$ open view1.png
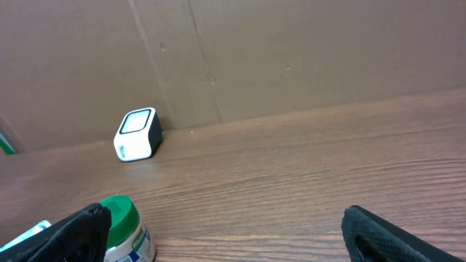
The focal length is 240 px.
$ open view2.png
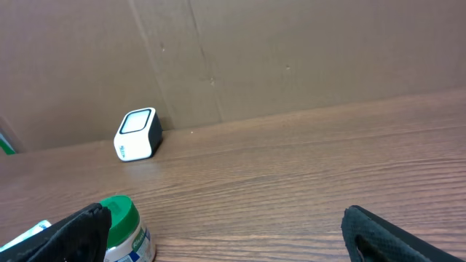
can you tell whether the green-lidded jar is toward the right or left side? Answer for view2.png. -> Left
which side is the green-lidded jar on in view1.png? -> Left
